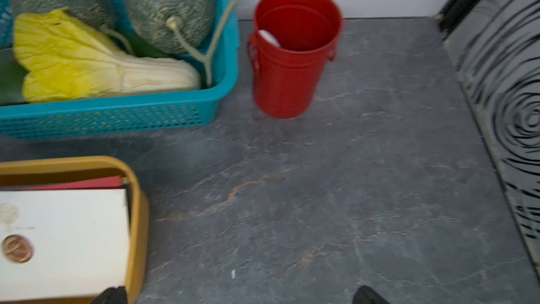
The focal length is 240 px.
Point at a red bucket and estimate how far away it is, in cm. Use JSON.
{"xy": [298, 14], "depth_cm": 29.5}
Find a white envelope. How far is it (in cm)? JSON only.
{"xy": [73, 224], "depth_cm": 23.9}
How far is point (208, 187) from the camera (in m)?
0.311
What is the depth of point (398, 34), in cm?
39.8
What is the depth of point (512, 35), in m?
0.343
